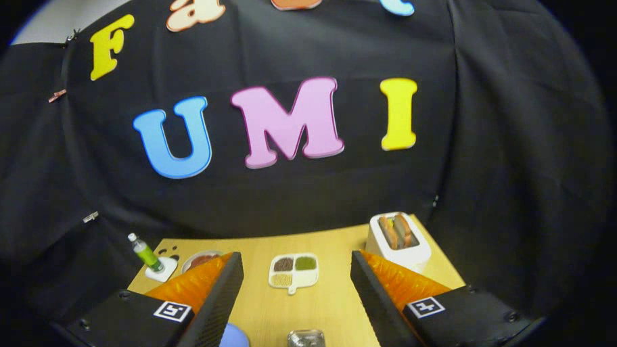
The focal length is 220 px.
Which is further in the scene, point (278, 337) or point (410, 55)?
point (410, 55)

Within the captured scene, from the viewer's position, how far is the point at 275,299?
541 mm

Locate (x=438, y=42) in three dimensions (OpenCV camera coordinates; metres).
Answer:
(0.583, -0.652, 0.675)

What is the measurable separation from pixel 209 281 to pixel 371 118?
80.3cm

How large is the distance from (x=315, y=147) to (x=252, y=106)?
11.14 inches

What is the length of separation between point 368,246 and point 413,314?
2.068 feet

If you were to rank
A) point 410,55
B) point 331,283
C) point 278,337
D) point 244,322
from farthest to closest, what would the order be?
point 410,55 > point 331,283 > point 244,322 > point 278,337

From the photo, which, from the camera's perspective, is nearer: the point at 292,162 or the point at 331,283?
the point at 331,283

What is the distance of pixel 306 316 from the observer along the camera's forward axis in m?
0.470

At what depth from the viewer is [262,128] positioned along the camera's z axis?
2.455ft

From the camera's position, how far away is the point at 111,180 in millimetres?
732

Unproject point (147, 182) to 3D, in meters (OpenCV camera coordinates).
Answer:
(-0.682, 0.045, 0.762)

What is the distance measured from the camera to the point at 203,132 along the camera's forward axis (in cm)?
72.1

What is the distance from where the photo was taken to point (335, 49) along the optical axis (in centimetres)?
66.5

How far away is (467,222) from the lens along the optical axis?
0.876 meters

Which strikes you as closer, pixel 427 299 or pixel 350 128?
pixel 427 299

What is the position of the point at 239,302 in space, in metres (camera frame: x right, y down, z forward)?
(-0.199, 0.444, 0.536)

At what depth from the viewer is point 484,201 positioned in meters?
0.787

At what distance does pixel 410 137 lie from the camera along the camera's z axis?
32.88 inches

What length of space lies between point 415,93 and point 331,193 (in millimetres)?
578

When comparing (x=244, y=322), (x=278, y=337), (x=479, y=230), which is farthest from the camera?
(x=479, y=230)

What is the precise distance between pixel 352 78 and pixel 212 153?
1.972ft

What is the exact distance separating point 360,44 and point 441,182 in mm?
803
